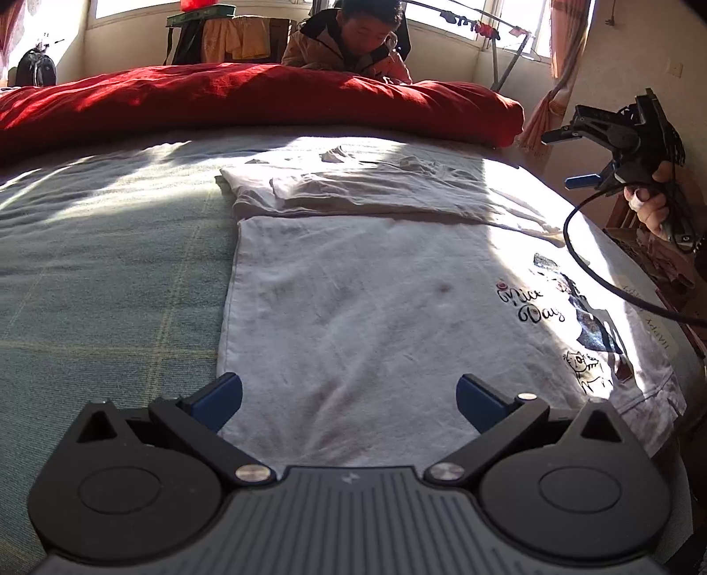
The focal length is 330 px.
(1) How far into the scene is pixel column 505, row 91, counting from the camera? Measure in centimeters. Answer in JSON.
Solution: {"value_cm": 185.5}
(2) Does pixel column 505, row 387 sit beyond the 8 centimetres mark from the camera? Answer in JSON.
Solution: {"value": true}
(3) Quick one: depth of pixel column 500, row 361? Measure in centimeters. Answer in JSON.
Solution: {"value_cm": 21.3}
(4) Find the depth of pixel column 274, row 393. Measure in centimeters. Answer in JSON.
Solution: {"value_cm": 17.2}
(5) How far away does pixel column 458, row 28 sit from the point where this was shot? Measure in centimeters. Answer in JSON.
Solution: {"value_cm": 181.2}
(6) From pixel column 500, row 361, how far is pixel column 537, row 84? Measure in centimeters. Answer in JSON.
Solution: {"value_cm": 224.4}
